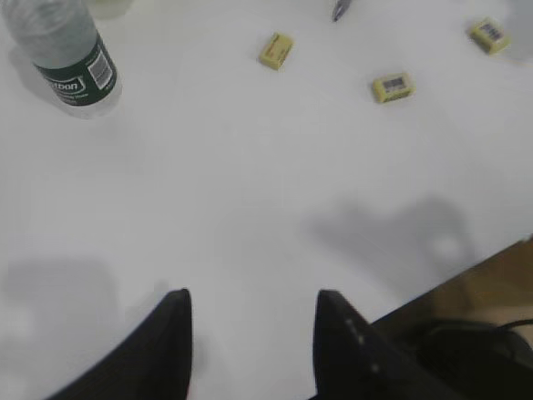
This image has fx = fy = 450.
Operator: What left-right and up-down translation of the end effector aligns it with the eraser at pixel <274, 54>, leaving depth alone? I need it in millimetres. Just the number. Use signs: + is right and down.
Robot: 26, -51
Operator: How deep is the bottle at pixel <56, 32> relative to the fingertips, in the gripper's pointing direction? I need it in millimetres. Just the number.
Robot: 247
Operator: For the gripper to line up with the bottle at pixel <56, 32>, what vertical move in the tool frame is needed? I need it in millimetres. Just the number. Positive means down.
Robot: -70
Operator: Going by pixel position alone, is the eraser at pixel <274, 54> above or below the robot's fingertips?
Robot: above
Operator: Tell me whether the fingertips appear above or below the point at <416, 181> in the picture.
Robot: below
